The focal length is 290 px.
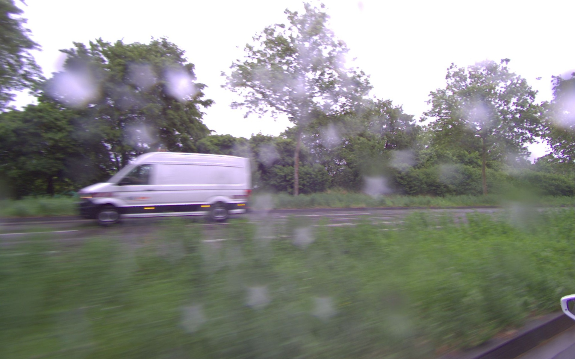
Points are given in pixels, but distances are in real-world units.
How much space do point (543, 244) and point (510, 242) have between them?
492 mm

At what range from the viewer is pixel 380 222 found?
6.40 meters

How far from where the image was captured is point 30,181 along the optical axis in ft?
76.9

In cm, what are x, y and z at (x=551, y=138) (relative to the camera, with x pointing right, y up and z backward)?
(2727, 438, -3076)

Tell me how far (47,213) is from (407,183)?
27.5 metres

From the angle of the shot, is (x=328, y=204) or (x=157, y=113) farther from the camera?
(x=157, y=113)

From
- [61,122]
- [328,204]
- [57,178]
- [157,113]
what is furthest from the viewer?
[57,178]

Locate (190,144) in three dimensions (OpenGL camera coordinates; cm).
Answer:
(-768, 280, -2274)

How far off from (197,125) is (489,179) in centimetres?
3153

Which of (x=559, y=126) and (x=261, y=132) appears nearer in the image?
(x=261, y=132)

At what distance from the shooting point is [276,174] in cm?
2534

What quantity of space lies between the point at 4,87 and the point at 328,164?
25.5 meters

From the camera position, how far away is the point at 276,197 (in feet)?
56.5

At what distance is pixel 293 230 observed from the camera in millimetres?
5144

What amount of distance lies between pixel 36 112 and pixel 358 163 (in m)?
23.6

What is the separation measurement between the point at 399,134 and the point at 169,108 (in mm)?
27839

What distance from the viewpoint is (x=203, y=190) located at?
36.0 feet

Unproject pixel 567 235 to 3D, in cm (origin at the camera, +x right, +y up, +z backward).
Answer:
(585, -109, -621)

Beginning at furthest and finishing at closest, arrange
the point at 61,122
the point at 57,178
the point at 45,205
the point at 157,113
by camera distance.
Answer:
the point at 57,178 → the point at 157,113 → the point at 61,122 → the point at 45,205

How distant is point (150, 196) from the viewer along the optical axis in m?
10.2

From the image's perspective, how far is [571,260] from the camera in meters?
4.40

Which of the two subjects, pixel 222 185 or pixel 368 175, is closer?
pixel 222 185

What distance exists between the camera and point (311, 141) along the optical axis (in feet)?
122
